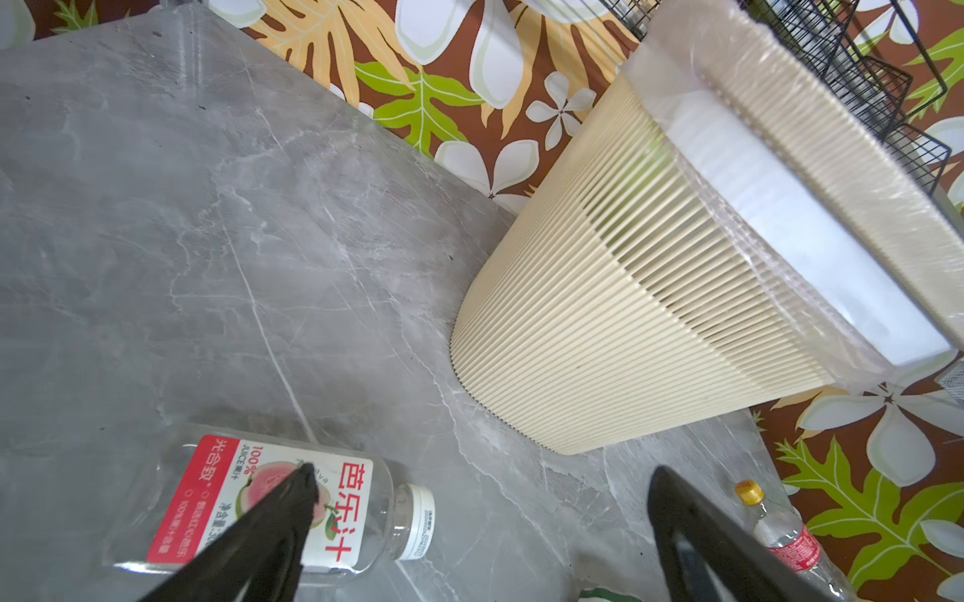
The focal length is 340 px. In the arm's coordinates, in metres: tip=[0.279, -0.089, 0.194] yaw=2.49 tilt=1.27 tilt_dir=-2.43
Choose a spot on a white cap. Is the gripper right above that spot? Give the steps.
White cap: at (418, 522)
Where the gripper would land: (335, 553)
Error right in the image ≈ 0.047 m
Error up in the image ≈ 0.019 m
Image right, in the arm's axes = (cos(yaw), sin(yaw)) = (cos(2.49), sin(2.49)) = (-0.795, 0.606)
Image up, in the arm's axes = (-sin(yaw), cos(yaw)) = (-0.606, -0.795)
Move = error right × image right + error up × image up = 0.047 × (-0.795, 0.606) + 0.019 × (-0.606, -0.795) = (-0.049, 0.013) m
New position = tip + move = (0.279, -0.089) + (-0.049, 0.013) = (0.230, -0.076) m
Length of the move = √((-0.049)² + 0.013²) = 0.051 m
Lined up (within 0.02 m)? 0.051 ≥ 0.02, so no
